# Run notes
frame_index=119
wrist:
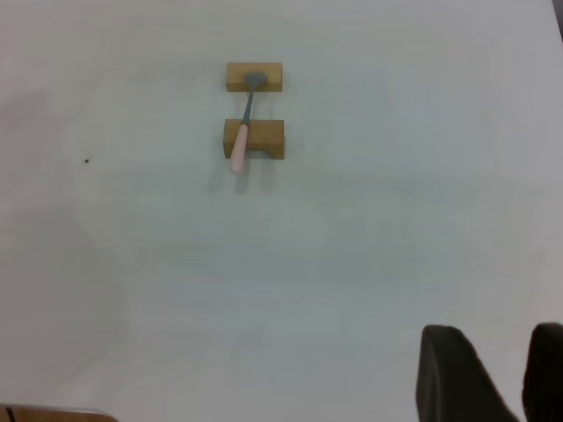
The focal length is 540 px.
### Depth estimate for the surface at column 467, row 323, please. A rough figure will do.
480 mm

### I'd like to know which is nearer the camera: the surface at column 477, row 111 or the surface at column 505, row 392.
the surface at column 505, row 392

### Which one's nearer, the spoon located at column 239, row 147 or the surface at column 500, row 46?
the spoon located at column 239, row 147

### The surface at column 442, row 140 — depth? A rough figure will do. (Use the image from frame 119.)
574 mm

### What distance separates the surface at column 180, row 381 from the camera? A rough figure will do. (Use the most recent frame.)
452 mm

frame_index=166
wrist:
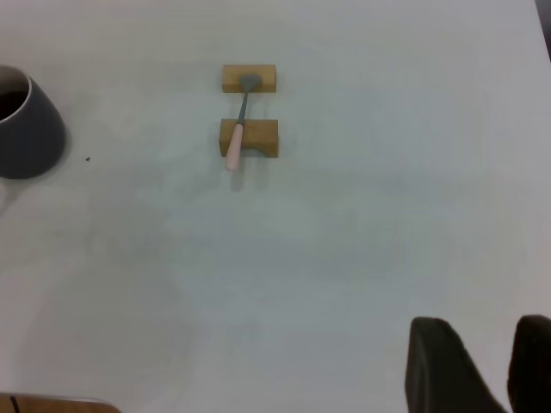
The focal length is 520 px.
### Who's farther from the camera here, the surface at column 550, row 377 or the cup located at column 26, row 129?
the cup located at column 26, row 129

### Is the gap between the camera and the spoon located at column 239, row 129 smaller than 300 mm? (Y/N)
N

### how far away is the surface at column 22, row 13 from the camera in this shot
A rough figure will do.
662 mm

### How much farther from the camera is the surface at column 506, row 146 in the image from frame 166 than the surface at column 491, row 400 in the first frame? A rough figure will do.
477 mm

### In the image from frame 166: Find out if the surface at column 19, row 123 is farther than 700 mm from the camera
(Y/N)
N

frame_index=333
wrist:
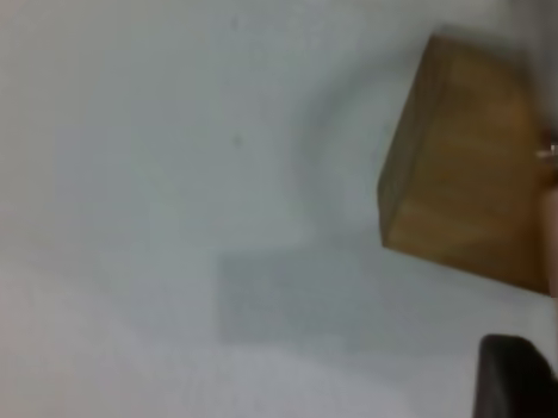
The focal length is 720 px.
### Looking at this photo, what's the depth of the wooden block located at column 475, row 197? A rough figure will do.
116 mm

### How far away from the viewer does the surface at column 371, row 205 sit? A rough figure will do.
152 mm

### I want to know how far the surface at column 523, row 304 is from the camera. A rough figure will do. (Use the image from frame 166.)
484 mm

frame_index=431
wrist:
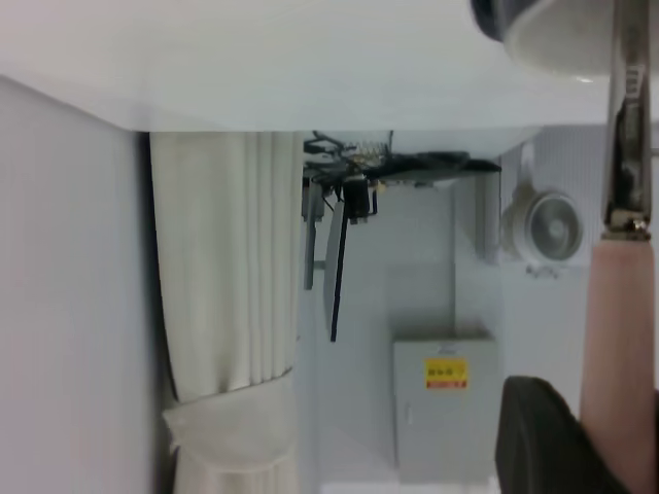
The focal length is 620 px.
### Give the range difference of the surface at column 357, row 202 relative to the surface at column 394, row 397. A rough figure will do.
-802 mm

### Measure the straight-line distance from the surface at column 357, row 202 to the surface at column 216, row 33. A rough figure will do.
1648 mm

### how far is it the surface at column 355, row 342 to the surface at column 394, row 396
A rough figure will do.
298 mm

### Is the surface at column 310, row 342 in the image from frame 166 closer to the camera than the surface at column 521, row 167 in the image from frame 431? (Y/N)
Y

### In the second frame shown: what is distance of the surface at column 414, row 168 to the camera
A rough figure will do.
555 mm

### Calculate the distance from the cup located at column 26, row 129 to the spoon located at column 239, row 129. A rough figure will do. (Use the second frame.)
203 mm

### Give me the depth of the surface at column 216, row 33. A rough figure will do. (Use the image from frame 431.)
381 mm

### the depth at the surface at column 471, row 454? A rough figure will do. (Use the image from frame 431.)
2786 mm

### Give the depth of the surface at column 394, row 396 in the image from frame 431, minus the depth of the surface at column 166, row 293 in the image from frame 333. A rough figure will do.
2656 mm

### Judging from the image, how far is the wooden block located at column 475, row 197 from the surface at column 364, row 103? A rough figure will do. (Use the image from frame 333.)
37 mm

